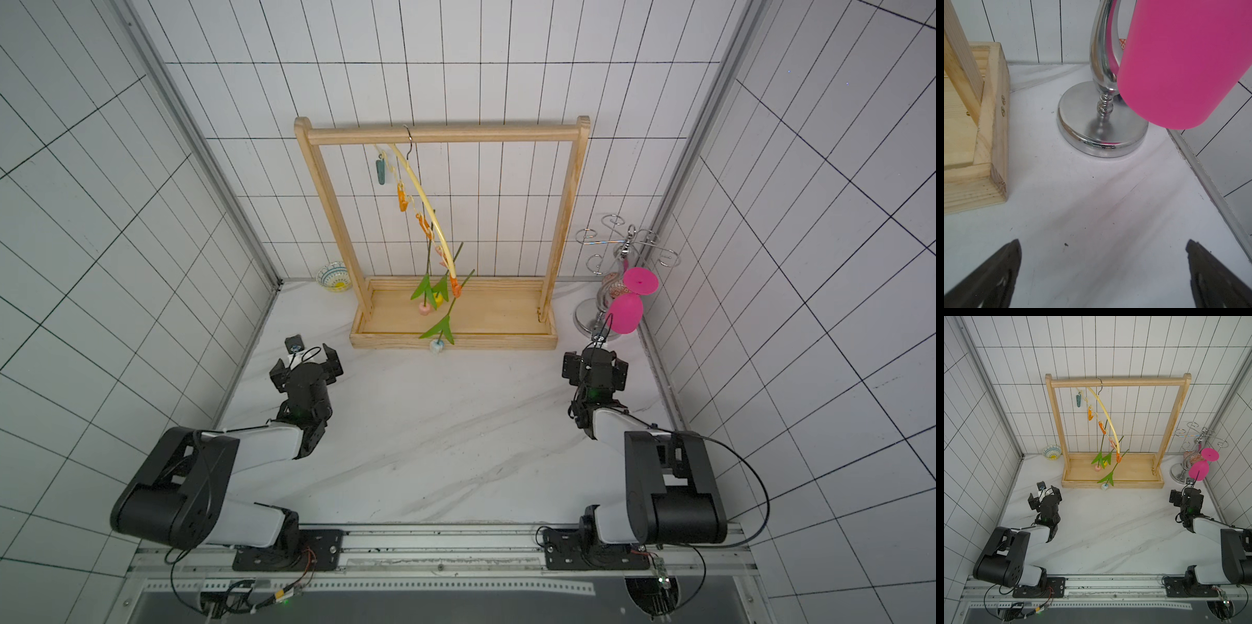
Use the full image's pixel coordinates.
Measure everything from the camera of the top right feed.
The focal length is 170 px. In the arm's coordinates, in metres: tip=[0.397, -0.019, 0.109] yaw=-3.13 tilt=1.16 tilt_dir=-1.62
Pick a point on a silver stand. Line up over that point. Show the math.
Silver stand: at (1100, 133)
Going straight down, the gripper lands at: (1090, 276)
Offset right in the picture ≈ 0.004 m
Offset up in the picture ≈ 0.156 m
Picture right, in the arm's axes = (cos(yaw), sin(yaw)) = (cos(-3.13), sin(-3.13)) = (-1.000, -0.012)
Picture up, in the arm's axes = (-sin(yaw), cos(yaw)) = (0.012, -1.000)
Move = offset right · picture right + offset up · picture up = 0.004 · (-1.000, -0.012) + 0.156 · (0.012, -1.000) = (-0.002, -0.156) m
Goal = tip + move = (0.397, -0.019) + (-0.002, -0.156) = (0.395, -0.175) m
Length of the move = √((-0.002)² + (-0.156)²) = 0.156 m
Lined up before the move (within 0.02 m)? 0.156 ≥ 0.02, so no
